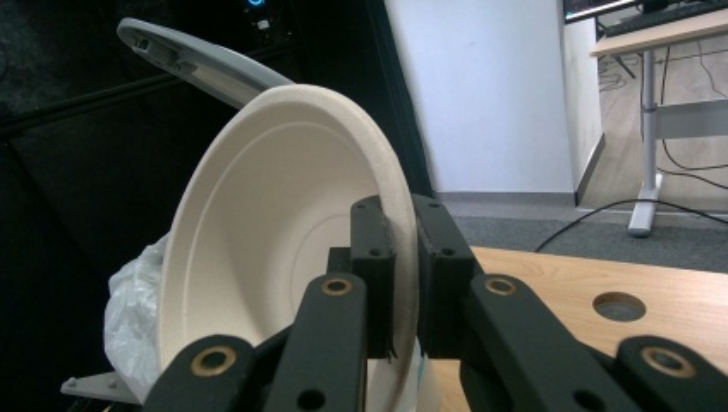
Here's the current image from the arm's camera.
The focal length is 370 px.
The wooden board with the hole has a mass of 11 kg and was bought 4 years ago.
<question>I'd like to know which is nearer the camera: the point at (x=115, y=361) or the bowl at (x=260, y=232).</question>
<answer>the bowl at (x=260, y=232)</answer>
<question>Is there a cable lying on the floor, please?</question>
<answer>Yes, there is.</answer>
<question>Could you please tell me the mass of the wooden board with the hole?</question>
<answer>It is 11 kg.</answer>
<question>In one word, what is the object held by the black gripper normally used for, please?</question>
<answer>Food</answer>
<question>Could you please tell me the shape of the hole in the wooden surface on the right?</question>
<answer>The hole in the wooden surface is round.</answer>
